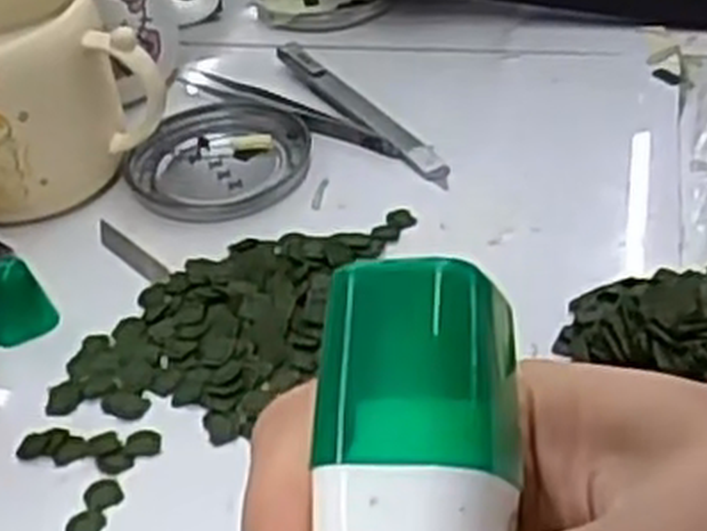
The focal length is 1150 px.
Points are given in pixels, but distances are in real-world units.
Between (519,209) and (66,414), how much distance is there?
190mm

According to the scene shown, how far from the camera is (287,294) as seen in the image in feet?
1.369

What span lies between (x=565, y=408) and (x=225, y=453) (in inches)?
7.54

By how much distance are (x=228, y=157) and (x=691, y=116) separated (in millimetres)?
203

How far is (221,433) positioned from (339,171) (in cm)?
15.1

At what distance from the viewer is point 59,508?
14.17 inches

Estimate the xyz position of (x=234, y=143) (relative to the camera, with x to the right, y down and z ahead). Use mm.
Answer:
(-53, -54, 510)

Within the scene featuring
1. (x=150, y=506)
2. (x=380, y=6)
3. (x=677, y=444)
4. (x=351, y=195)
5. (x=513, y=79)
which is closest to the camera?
(x=677, y=444)

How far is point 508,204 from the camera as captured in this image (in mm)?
462

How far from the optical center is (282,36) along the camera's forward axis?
0.589 m

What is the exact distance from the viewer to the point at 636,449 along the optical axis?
194 mm

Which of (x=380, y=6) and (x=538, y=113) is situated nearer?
(x=538, y=113)

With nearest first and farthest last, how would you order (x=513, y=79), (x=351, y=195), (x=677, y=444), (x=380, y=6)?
(x=677, y=444) < (x=351, y=195) < (x=513, y=79) < (x=380, y=6)

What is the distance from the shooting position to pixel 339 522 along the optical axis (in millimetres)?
147

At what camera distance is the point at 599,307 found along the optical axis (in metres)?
0.392

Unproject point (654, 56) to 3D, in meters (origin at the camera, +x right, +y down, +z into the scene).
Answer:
(0.143, -0.099, 0.541)

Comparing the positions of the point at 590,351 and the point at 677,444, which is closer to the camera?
the point at 677,444

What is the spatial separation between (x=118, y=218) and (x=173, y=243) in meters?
0.029

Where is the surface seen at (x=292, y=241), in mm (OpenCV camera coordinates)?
(-24, -9, 449)

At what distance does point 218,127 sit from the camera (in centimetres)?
52.0

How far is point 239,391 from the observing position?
1.272 ft

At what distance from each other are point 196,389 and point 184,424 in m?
0.015

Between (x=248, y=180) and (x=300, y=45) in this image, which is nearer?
(x=248, y=180)
